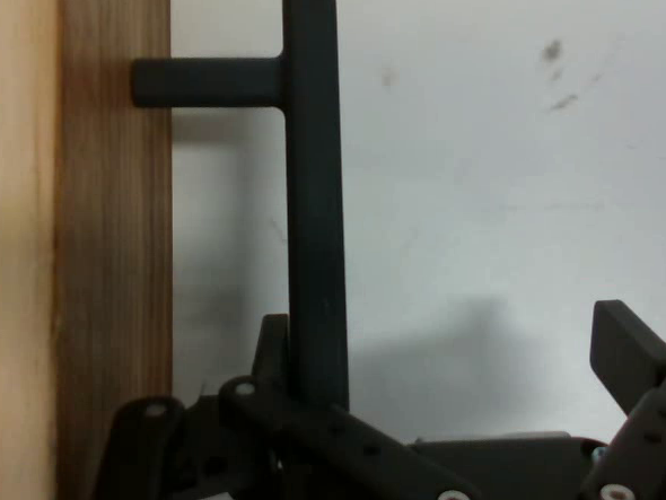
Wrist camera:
What depth would a depth sensor at the camera report for the drawer handle at (315, 203)?
roughly 5.9 inches

Camera-to-point (633, 332) range?
roughly 6.2 inches

does point (252, 397) sit closer to the lens than point (493, 133) does
Yes or no?
yes

Measure point (598, 489) to the drawer handle at (315, 203), straight line.
roughly 3.2 inches

